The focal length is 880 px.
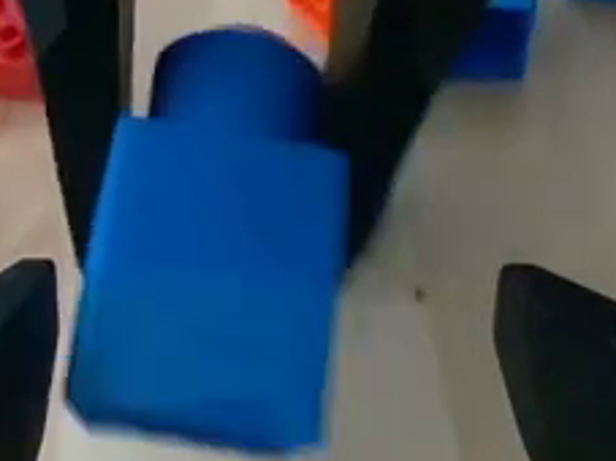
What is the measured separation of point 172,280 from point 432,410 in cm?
11.6

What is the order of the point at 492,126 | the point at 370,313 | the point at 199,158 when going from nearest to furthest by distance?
the point at 199,158 → the point at 370,313 → the point at 492,126

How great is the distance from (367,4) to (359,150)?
0.072 ft

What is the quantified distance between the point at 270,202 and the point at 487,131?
140 mm

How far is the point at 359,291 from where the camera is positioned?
22.5 cm

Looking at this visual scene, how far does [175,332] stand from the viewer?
0.351 ft

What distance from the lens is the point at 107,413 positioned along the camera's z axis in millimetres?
104

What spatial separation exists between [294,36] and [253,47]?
0.458 feet

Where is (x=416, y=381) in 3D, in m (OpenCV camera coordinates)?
(0.024, 0.035, 0.214)

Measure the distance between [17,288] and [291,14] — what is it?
193mm

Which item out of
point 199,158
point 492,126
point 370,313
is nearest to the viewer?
point 199,158

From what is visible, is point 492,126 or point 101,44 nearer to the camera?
point 101,44

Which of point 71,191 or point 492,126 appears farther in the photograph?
point 492,126

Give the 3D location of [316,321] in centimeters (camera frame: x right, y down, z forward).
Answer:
(0.1, 1.1, 11.2)

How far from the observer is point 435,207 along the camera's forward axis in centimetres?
23.4

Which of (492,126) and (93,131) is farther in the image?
(492,126)

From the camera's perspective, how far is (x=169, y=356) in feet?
0.348

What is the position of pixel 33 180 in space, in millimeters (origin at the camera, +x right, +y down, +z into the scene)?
(-81, -15, 250)

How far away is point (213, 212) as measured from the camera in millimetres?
113

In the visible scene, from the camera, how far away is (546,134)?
0.791 feet

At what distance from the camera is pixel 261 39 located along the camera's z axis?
0.131 meters

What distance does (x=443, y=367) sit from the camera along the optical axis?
21.5cm

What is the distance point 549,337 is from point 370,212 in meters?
0.051
